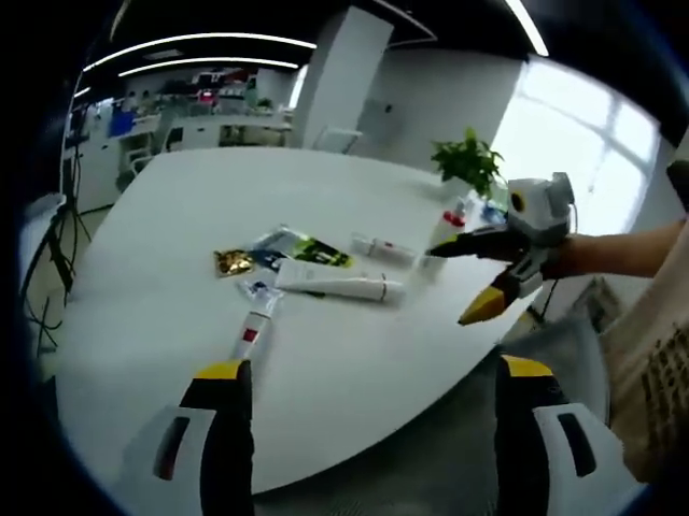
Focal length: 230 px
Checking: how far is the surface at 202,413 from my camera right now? Roughly 13.8 centimetres.
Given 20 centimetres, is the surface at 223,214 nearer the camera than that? no
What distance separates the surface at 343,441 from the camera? Maybe 16.9 centimetres.
